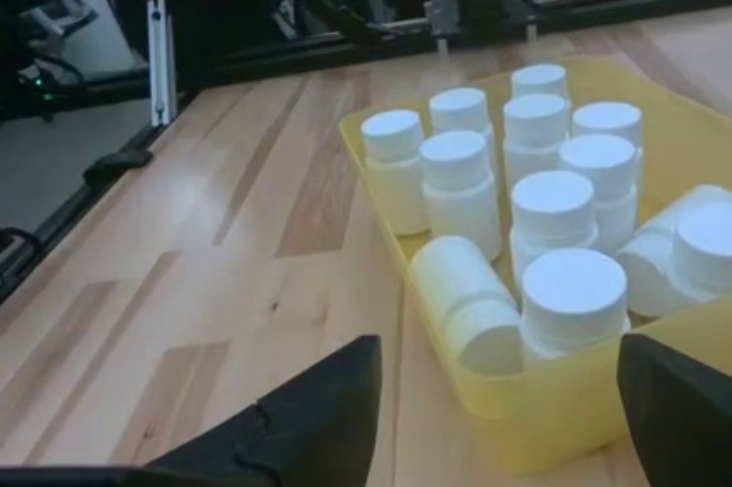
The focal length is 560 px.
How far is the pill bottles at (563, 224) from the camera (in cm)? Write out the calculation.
Real size: about 3.8 cm
Endpoints: (509, 231), (595, 221)
Size in pixels = sqrt((595 - 509)^2 + (231 - 221)^2) = 87 px
Depth = focal length * real size / size in pixels = 560 * 3.8 / 87 = 24.5 cm
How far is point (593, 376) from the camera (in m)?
0.19
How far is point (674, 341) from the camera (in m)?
0.19
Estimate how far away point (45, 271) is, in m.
0.40
